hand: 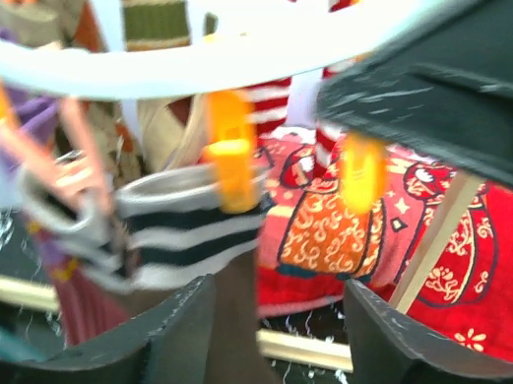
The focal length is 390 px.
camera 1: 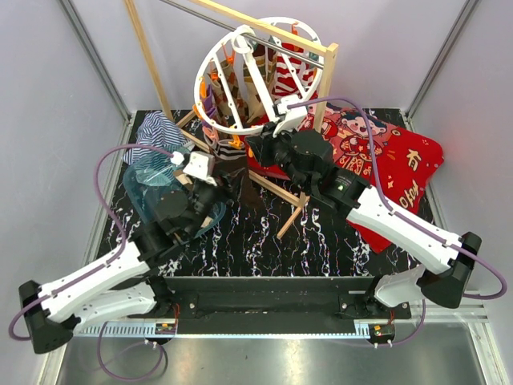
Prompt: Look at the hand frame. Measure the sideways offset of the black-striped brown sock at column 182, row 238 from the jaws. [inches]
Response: left by 1.8 inches

